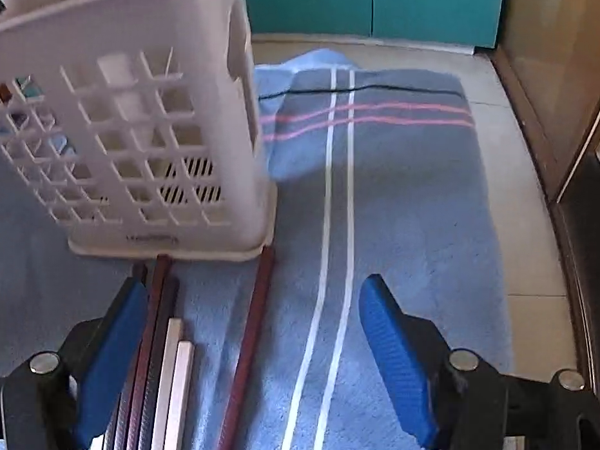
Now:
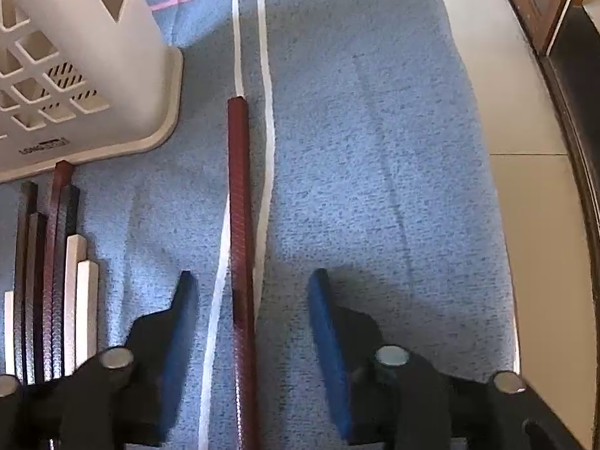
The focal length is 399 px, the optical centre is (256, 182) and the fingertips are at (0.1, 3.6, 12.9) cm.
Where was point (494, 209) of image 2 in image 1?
[509, 333]
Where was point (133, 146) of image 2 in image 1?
[234, 255]
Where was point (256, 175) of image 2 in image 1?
[338, 296]
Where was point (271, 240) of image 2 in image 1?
[345, 347]
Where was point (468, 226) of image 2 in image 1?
[489, 344]
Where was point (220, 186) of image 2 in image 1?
[308, 299]
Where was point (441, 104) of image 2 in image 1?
[478, 258]
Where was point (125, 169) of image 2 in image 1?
[226, 273]
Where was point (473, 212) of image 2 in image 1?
[493, 336]
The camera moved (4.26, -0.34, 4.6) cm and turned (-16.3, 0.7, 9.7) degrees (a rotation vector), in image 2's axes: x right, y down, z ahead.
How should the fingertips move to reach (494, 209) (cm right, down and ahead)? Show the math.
Match in image 1: (509, 333)
Lens distortion: too large to triangulate
Estimated depth: about 11.4 cm
Right of the camera: about 7.8 cm
Down from the camera: about 0.9 cm
From the fingertips = (right, down, depth) - fingertips = (7.8, 0.9, 11.4) - (0.1, 3.6, 12.9) = (7.7, -2.7, -1.5) cm
Between the fingers? no
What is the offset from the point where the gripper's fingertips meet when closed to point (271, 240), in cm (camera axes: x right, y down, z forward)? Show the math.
Match in image 1: (345, 347)
Lens distortion: too large to triangulate
Estimated depth: about 13.8 cm
Right of the camera = (x - centre x) * depth / focal length = (271 - 256) * 13.8 / 399 = 0.5 cm
Down from the camera = (y - centre y) * depth / focal length = (240 - 182) * 13.8 / 399 = 2.0 cm
From the fingertips = (right, down, depth) - fingertips = (0.5, 2.0, 13.8) - (0.1, 3.6, 12.9) = (0.4, -1.6, 0.9) cm
Between the fingers? maybe
